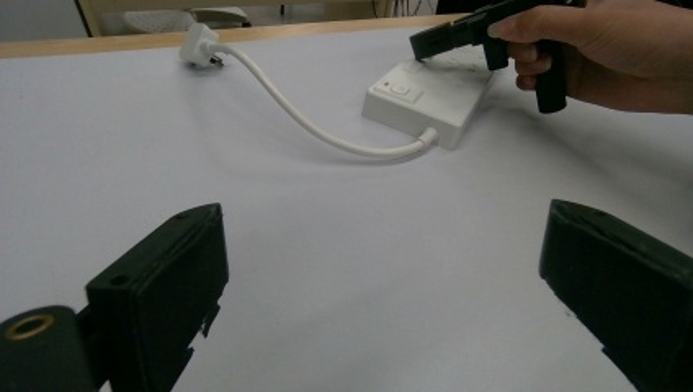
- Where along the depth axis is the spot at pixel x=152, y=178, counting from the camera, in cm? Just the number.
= 23.6
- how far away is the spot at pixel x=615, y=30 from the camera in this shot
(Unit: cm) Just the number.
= 24.8
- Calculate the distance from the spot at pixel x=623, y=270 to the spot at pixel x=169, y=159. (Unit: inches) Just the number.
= 10.2
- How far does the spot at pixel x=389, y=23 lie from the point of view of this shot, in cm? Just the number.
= 57.4
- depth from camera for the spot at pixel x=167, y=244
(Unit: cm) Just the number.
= 7.1
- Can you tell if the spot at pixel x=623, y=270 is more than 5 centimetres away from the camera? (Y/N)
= Y
